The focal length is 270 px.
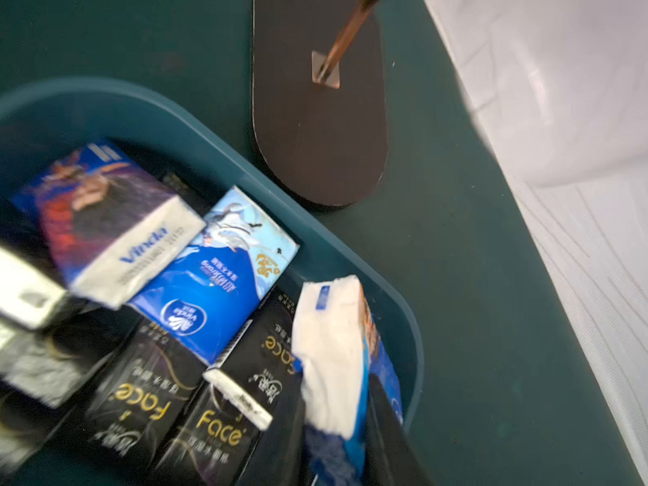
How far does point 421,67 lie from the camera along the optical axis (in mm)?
317

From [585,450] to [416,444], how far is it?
0.296 m

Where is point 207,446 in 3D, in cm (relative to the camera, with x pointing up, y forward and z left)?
(-10.3, 14.8, 6.4)

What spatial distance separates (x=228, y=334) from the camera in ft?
0.455

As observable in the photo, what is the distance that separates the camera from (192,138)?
0.474ft

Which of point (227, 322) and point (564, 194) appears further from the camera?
point (564, 194)

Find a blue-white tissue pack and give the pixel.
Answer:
[332, 337]

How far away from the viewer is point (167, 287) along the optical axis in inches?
4.92

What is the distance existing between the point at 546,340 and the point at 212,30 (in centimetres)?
48.7

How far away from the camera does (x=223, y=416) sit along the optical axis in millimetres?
154

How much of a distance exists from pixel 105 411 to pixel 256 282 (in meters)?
0.091

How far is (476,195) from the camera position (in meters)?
0.331

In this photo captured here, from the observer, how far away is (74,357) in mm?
116

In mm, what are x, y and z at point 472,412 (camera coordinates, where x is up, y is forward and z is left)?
(-164, 284, -154)

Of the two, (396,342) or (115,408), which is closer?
(115,408)

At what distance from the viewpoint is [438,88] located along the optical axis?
12.80 inches

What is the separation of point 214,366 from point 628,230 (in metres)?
0.416
